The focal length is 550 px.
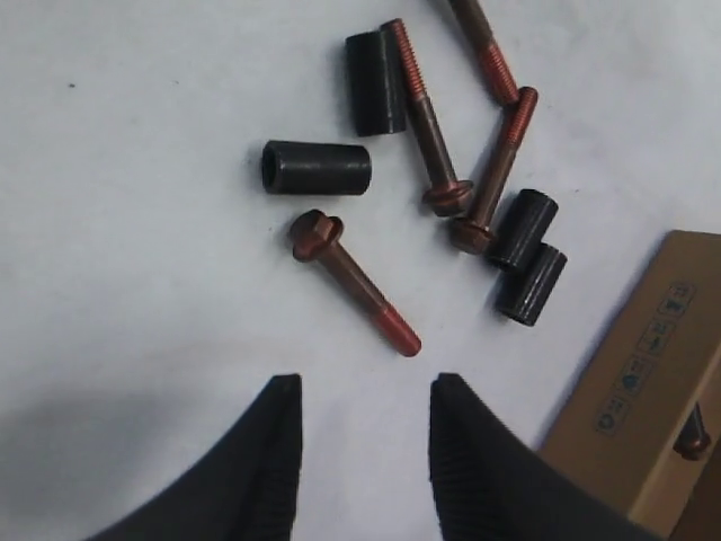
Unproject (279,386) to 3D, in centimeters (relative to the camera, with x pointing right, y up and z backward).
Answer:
(-1.7, -2.7, -10.8)

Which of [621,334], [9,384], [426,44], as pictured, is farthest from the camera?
[621,334]

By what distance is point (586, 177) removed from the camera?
253mm

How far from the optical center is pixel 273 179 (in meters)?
0.176

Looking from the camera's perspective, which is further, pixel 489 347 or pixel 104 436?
pixel 489 347

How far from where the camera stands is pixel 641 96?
0.263 metres

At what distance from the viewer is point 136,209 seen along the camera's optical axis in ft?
0.548

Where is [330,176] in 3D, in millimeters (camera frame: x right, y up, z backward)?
(-12, 24, -182)

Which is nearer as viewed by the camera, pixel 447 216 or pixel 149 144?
pixel 149 144

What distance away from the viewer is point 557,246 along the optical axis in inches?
9.85

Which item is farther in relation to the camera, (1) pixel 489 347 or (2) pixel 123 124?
(1) pixel 489 347

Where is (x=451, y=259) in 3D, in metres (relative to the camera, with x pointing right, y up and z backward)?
(0.034, -0.005, -0.225)

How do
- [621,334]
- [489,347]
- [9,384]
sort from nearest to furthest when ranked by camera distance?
[9,384], [489,347], [621,334]

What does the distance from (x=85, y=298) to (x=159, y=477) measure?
6.3cm

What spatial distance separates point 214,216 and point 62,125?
49mm

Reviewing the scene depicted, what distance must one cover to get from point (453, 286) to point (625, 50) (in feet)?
0.449

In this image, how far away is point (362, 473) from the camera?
21.7cm

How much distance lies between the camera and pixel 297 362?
0.650 ft

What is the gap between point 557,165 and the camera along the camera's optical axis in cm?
24.4

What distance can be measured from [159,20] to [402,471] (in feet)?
0.607

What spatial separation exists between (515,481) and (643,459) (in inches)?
7.53

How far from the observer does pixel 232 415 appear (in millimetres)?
189

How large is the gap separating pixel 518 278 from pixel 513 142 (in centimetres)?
5.7
